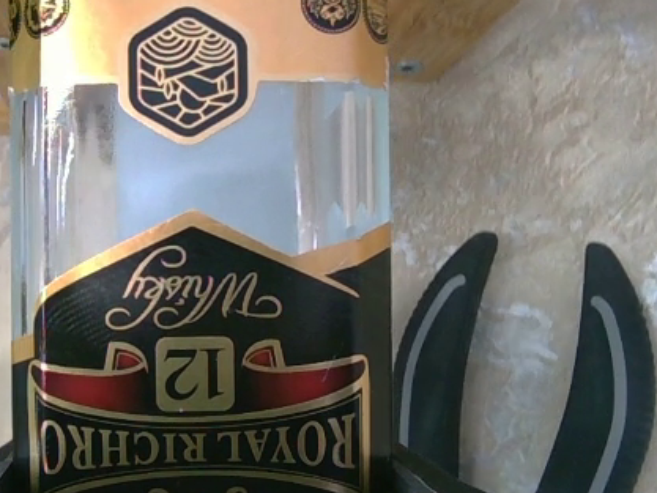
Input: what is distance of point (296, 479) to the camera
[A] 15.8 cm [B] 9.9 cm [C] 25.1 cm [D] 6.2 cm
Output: B
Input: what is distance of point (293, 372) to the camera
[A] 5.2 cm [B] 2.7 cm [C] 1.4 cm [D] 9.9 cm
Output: D
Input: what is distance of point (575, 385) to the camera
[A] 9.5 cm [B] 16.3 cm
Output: B
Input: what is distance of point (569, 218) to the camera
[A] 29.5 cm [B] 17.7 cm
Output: B
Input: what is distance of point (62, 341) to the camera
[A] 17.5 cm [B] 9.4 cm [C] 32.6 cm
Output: B
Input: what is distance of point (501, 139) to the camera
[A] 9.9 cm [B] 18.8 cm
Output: B
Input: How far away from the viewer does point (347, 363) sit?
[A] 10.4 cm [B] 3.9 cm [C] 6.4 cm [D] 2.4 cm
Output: A
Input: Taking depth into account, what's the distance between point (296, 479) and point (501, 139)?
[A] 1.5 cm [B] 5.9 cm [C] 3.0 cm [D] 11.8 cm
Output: D
